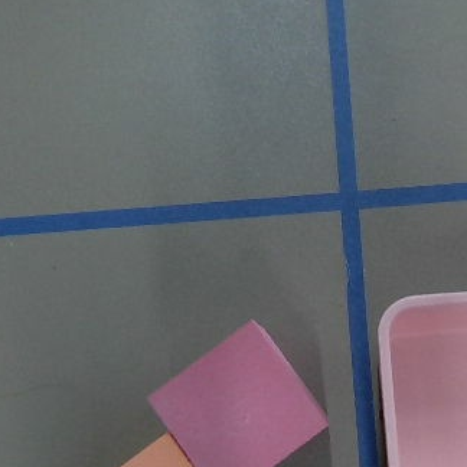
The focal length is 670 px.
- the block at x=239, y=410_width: 0.059 m.
